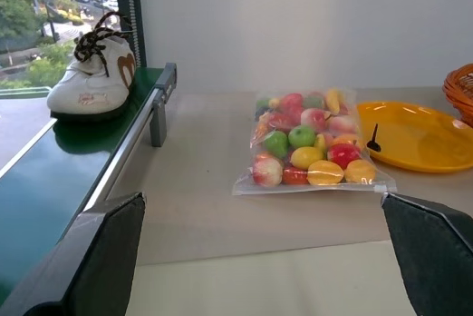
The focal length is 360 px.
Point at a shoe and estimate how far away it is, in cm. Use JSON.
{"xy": [91, 92], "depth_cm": 37.4}
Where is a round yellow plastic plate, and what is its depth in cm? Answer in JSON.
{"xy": [421, 139], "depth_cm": 49.2}
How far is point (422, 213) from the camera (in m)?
0.083
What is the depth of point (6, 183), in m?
0.262
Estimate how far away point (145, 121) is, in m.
0.395
